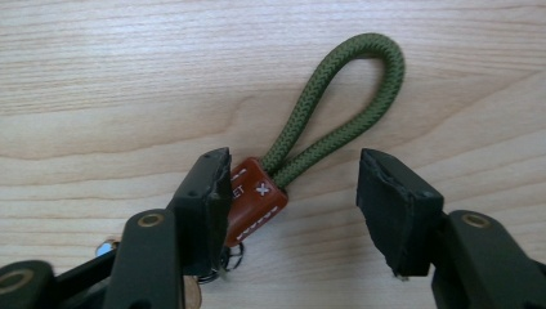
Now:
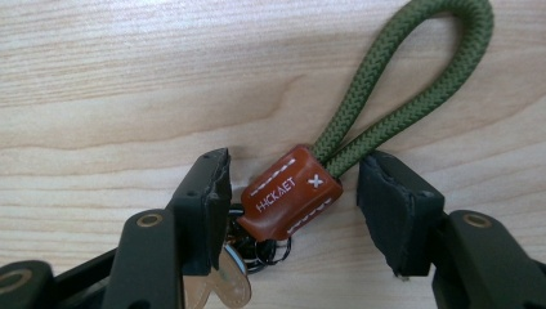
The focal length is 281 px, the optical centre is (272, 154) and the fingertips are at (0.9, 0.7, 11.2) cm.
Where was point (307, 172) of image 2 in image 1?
[255, 181]
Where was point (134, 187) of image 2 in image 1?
[94, 197]
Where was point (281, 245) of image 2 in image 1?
[236, 252]
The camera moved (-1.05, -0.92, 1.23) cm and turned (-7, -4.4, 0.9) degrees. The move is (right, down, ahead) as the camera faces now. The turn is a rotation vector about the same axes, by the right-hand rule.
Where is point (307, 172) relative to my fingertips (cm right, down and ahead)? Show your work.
In image 1: (255, 181)
Lens distortion: small
Corrected for the turn = (255, 181) rotated by (7, 4.4, -0.9) degrees = (277, 147)
Disparity in x = 277 - 307 = -30 px
Pixels from centre = 277 - 272 = 5 px
Depth = (focal length * move right - pixels from centre * move ahead) / disparity = (281 * (-1.05) - 5 * 1.23) / (-30) = (-295.05 - 6.15) / (-30) = -301.2 / (-30) = 10.0 cm
Right of the camera = (x - centre x) * depth / focal length = (307 - 272) * 10.0 / 281 = 1.2 cm
Down from the camera = (y - centre y) * depth / focal length = (172 - 154) * 10.0 / 281 = 0.6 cm
From the fingertips = (right, down, depth) - fingertips = (1.2, 0.6, 10.0) - (0.9, 0.7, 11.2) = (0.3, -0.1, -1.2) cm
Between the fingers? yes
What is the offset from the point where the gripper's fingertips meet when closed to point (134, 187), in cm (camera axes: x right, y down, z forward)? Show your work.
In image 1: (94, 197)
Lens distortion: small
Corrected for the turn = (94, 197) rotated by (7, 4.4, -0.9) degrees = (125, 164)
Disparity in y = 164 - 187 = -23 px
Pixels from centre = 164 - 154 = 10 px
Depth = (focal length * move down - pixels from centre * move ahead) / disparity = (281 * (-0.92) - 10 * 1.23) / (-23) = (-258.52 - 12.3) / (-23) = -270.82 / (-23) = 11.8 cm
Right of the camera = (x - centre x) * depth / focal length = (134 - 272) * 11.8 / 281 = -5.8 cm
Down from the camera = (y - centre y) * depth / focal length = (187 - 154) * 11.8 / 281 = 1.4 cm
From the fingertips = (right, down, depth) - fingertips = (-5.8, 1.4, 11.8) - (0.9, 0.7, 11.2) = (-6.7, 0.7, 0.6) cm
Between the fingers? no
